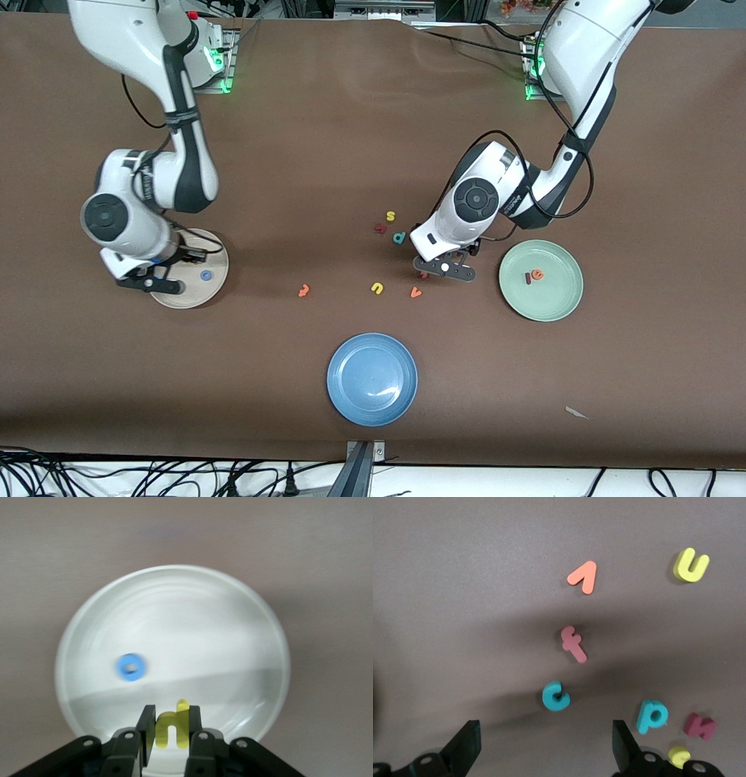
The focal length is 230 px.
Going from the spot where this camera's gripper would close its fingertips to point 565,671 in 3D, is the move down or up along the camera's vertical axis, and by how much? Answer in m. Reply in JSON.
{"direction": "up", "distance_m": 0.034}

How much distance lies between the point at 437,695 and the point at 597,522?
0.198 metres

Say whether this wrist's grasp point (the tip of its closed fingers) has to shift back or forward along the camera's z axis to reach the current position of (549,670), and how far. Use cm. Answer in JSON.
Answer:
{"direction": "forward", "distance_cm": 3.5}

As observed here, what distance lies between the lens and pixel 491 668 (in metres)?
0.196

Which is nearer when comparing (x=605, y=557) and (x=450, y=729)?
(x=605, y=557)

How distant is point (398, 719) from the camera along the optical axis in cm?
19.8

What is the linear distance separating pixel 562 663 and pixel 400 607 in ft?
0.460

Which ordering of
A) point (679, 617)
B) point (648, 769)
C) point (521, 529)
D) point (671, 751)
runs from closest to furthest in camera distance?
point (648, 769) → point (521, 529) → point (679, 617) → point (671, 751)

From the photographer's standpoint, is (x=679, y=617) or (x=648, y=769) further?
(x=679, y=617)

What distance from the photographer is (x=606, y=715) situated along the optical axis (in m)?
0.211

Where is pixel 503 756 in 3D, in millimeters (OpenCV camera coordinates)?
(-55, 111, 213)

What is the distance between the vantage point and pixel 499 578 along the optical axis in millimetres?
182

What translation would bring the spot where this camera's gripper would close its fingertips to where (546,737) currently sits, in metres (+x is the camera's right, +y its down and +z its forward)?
(-0.004, 0.029, 0.047)

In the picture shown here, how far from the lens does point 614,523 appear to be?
0.587 feet

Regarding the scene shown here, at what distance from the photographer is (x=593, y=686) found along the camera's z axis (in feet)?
0.672

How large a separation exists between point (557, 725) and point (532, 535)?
0.167m

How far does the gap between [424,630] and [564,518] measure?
14.5 cm

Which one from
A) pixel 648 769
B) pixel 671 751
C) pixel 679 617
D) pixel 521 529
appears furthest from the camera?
pixel 671 751

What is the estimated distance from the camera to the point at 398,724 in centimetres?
19.9

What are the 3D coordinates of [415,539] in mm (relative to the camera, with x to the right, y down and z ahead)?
(-112, -77, 172)

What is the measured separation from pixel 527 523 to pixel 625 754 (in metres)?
0.172

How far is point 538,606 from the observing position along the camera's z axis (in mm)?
188

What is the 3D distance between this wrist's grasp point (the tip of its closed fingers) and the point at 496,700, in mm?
61

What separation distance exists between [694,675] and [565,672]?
0.396 ft

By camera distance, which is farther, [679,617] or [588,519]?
[679,617]

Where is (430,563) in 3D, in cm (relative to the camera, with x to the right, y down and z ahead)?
(-10.2, -6.0, 17.6)

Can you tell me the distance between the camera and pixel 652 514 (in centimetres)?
17.9
